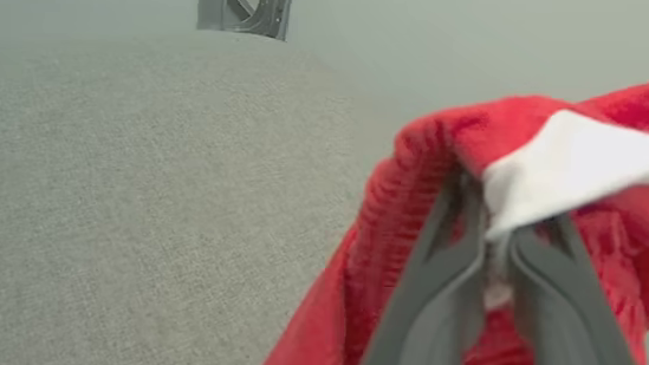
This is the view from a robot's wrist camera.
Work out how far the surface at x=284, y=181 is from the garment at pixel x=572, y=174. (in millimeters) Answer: 340mm.
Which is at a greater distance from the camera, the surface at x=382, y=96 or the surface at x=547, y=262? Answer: The surface at x=382, y=96.
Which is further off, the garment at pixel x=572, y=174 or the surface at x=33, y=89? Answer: The surface at x=33, y=89.
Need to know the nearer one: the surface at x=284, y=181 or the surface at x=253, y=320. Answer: The surface at x=253, y=320.
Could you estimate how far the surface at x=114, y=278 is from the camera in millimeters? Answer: 337mm.
